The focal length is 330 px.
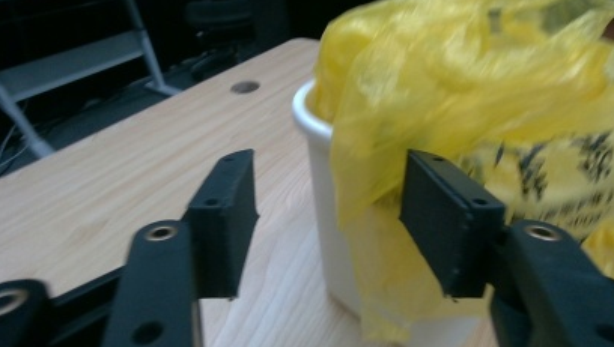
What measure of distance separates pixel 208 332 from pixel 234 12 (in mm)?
1985

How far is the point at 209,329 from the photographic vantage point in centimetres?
23.1

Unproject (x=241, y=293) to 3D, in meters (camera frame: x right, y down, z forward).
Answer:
(-0.050, 0.093, 0.251)

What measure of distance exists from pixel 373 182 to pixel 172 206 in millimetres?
272

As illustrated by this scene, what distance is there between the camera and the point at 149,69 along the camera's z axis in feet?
6.561

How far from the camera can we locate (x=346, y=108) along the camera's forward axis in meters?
0.107

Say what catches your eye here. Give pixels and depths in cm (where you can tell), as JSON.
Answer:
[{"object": "bag", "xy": [467, 87], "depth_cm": 10.1}, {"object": "white tub", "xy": [324, 209]}]

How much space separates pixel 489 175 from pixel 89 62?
212.1 cm

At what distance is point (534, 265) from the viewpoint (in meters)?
0.060

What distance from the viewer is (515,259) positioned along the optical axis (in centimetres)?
6.6

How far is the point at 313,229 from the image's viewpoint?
0.297 metres

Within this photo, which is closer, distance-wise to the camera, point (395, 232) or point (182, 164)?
point (395, 232)

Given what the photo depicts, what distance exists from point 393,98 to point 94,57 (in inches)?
83.45

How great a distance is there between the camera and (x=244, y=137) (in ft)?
1.392

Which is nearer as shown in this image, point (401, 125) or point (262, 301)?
point (401, 125)

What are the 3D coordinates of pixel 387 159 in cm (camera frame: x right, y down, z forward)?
(2.7, -0.4, 10.8)

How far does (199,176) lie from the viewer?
366 mm

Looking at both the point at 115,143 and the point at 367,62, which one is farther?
the point at 115,143
